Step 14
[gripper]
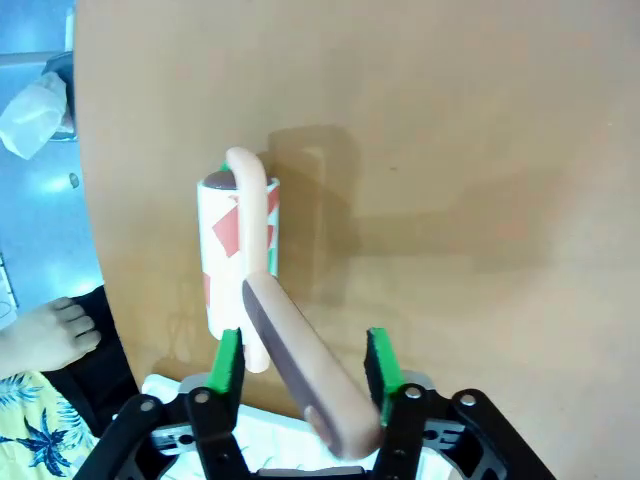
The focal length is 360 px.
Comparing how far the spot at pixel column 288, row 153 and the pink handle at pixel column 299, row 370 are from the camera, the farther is the spot at pixel column 288, row 153.
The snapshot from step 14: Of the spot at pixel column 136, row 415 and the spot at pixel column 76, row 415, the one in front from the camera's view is the spot at pixel column 136, row 415.
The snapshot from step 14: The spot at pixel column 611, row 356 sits 20.0 cm from the camera.
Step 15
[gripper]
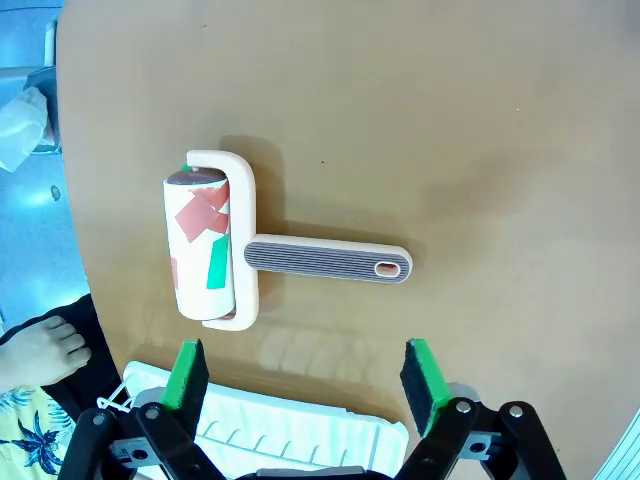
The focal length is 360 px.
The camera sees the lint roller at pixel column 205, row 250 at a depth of 22.7 cm.
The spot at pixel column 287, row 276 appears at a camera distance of 28.3 cm.
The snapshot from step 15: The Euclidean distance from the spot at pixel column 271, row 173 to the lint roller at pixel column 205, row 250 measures 7.2 cm.
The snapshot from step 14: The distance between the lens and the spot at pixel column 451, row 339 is 23.6 cm.
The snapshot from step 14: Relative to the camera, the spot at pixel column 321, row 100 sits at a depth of 20.0 cm.
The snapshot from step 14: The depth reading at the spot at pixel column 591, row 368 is 20.9 cm.
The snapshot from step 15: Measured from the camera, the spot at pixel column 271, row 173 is 25.3 cm away.
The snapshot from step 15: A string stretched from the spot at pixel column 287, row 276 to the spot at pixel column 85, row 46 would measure 28.4 cm.
